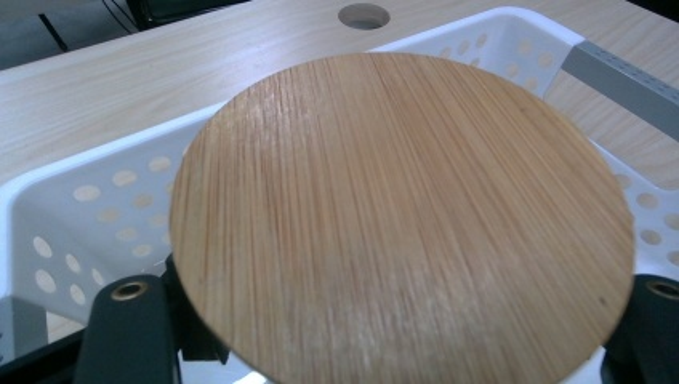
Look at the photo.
Given the disc seen at column 401, row 216 and pixel column 20, row 285, the farther one from the lens is pixel column 20, row 285.
Looking through the camera, pixel column 133, row 272 is about 17 centimeters away.
The estimated distance from pixel column 482, row 24 to the disc seen at column 401, row 216 is 19 centimeters.
Relative to the camera, pixel column 335, row 28 sits at a depth of 32 centimeters.
The image puts pixel column 445, row 39 at a depth of 18 centimeters.
